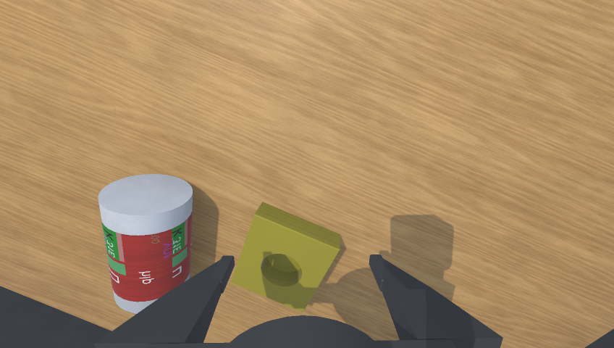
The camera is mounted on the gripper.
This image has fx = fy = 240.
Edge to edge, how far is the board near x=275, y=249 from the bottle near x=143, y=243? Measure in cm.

3

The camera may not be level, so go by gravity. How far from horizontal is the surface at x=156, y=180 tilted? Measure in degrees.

90

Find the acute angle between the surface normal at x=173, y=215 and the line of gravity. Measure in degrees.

68

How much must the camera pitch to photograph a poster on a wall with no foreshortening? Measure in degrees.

66

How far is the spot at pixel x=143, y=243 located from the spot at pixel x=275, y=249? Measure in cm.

8

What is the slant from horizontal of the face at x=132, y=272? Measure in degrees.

14

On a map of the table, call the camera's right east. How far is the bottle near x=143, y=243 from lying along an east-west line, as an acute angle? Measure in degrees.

77

